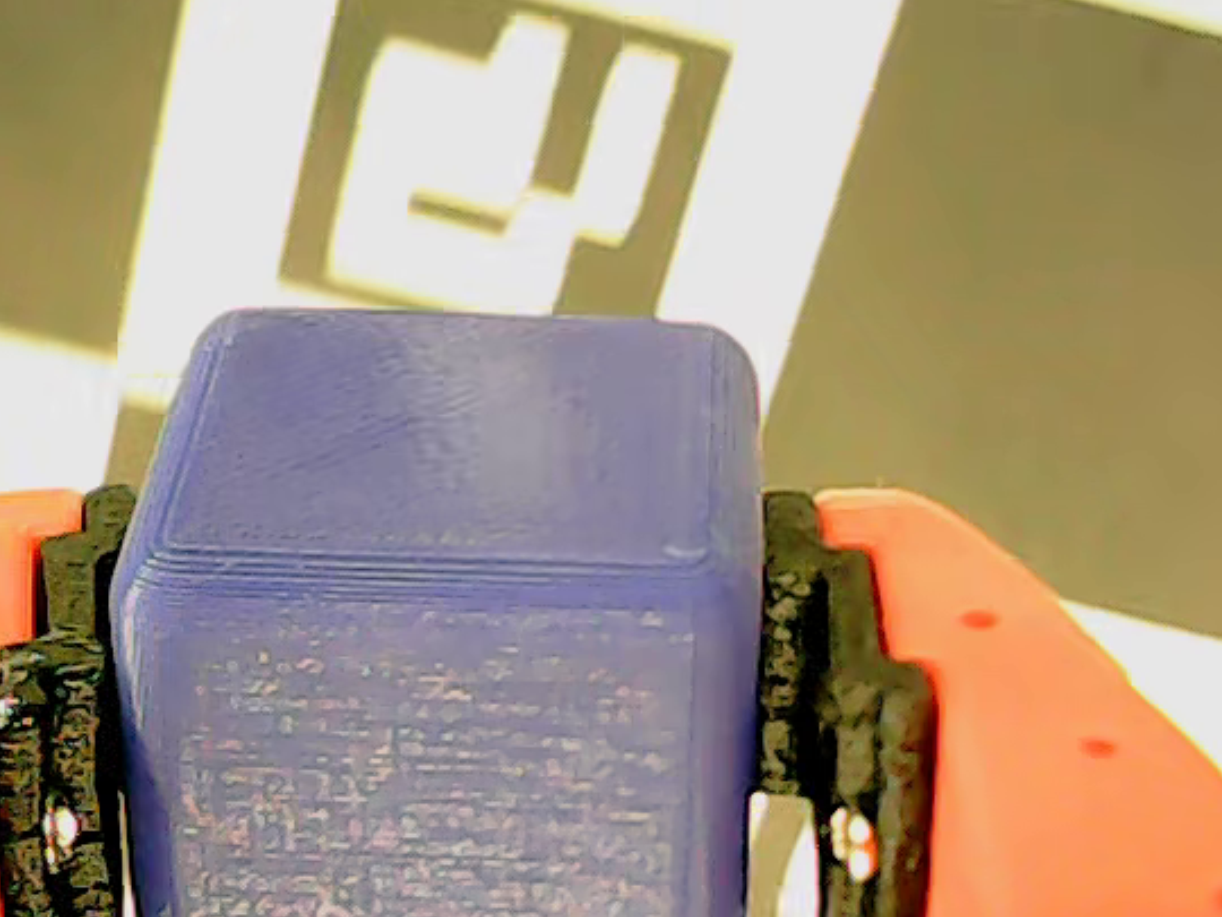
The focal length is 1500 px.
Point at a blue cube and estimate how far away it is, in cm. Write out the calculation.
Pixel: (437, 585)
Edge pixels: (121, 688), (754, 688)
Apparent size = 754 - 121 = 633 px
Real size ≈ 4.6 cm
Depth = focal length · real size / apparent size = 1500 · 4.6 / 633 = 10.9 cm
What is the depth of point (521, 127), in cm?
26.2
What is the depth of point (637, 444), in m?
0.118
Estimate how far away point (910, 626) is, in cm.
11.3
